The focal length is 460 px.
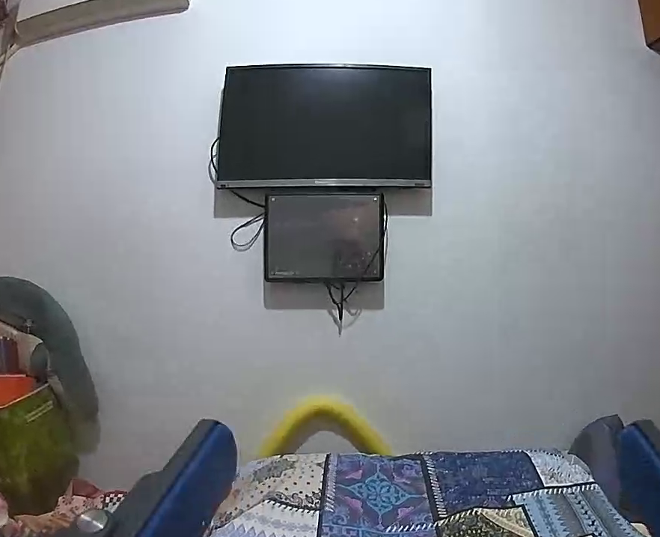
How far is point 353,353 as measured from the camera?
1566 mm

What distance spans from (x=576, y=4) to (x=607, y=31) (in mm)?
182

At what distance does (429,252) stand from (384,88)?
59.4 cm

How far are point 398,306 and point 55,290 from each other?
131.6 centimetres

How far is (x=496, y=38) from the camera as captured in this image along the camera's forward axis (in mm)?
1546

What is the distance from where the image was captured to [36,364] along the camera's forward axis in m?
1.36

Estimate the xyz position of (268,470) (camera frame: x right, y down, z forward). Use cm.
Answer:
(-13.6, 39.3, 84.8)

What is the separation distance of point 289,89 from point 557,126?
3.302 ft

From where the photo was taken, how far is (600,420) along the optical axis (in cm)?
144.2

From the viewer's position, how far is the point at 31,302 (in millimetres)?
1396

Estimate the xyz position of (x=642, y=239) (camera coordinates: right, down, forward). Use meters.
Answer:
(1.253, -0.136, 1.555)

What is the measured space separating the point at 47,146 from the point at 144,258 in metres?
0.67

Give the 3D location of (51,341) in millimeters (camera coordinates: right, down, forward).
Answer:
(-1008, 233, 1405)

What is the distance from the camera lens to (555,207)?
5.098 ft

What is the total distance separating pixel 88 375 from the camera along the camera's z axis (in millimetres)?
1499

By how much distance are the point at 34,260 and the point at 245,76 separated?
1.07 m

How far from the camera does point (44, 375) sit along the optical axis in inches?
55.13

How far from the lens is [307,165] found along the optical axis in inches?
58.51
